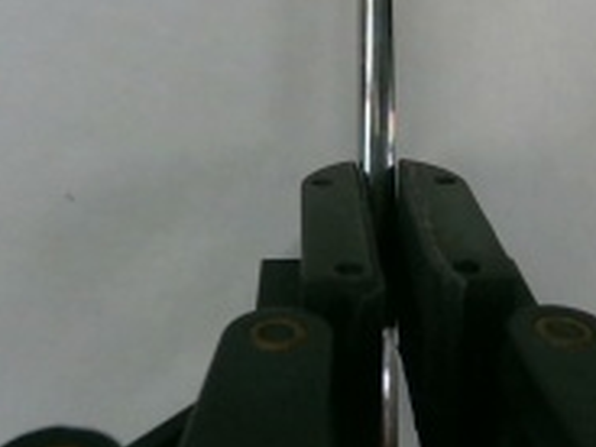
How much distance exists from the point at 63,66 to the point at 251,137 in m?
0.035

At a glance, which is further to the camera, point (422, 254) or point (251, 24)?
point (251, 24)

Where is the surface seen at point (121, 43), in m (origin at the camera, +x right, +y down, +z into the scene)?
(-0.031, -0.031, 0.121)

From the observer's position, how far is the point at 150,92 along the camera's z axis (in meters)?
0.122

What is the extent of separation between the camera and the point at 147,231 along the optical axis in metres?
0.124

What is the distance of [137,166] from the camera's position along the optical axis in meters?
0.123

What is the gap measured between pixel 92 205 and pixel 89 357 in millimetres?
27

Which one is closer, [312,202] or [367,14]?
[312,202]

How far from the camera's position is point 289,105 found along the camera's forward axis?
0.400ft

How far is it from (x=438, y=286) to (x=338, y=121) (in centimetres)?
5.3

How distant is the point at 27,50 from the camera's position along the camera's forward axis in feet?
0.397

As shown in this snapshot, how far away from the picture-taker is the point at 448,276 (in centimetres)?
7.4

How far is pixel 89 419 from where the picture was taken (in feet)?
0.420

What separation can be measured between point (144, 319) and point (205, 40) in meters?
0.050

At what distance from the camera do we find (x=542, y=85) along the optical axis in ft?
0.398

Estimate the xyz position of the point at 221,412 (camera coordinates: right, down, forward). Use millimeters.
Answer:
(-6, 16, 59)

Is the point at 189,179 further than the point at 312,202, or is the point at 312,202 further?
the point at 189,179

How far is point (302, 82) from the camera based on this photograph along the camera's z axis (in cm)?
12.2

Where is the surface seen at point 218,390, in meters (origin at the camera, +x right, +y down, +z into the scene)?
(-0.007, 0.014, 0.062)

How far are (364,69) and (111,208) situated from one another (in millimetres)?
50

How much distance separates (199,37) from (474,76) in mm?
49
